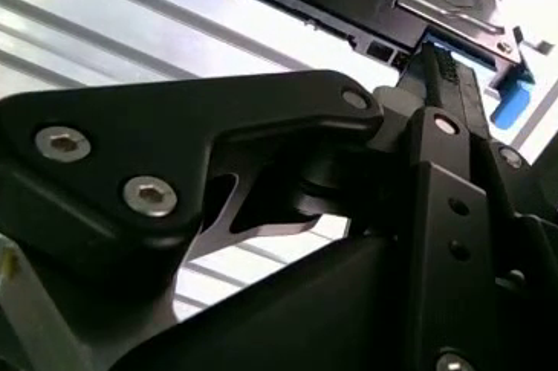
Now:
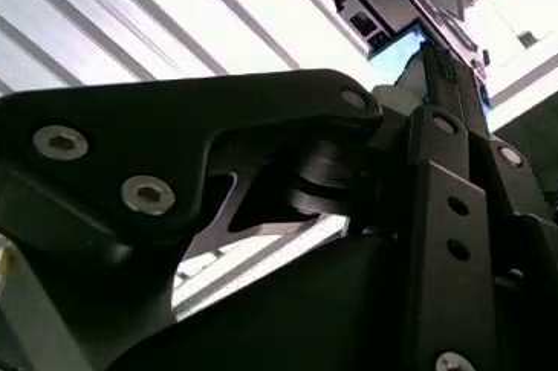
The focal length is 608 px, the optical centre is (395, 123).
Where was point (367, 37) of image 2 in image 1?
[389, 61]
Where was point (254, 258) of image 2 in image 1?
hidden
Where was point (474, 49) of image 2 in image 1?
[501, 32]
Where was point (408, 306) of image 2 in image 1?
on the gripper
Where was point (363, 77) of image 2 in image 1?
hidden
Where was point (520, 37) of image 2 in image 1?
out of view
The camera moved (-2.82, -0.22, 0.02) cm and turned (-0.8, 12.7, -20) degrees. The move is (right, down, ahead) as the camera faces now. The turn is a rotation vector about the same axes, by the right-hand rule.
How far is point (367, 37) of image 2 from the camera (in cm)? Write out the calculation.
Match in image 1: (389, 61)
Lens distortion: small
With the camera's turn undone = (389, 61) rotated by (0.8, -12.7, 20) degrees = (278, 29)
Parallax in x = 278 - 367 = -89 px
Pixels from centre = 278 - 395 = -117 px
Depth = (focal length * move right - pixels from centre * move ahead) / parallax = (608 * (-2.82) - (-117) * 0.02) / (-89) = (-1714.56 - (-2.34)) / (-89) = -1712.22 / (-89) = 19.2 cm
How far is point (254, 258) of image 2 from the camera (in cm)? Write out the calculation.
Match in image 1: hidden, so can't triangulate
Depth ≈ 46.6 cm
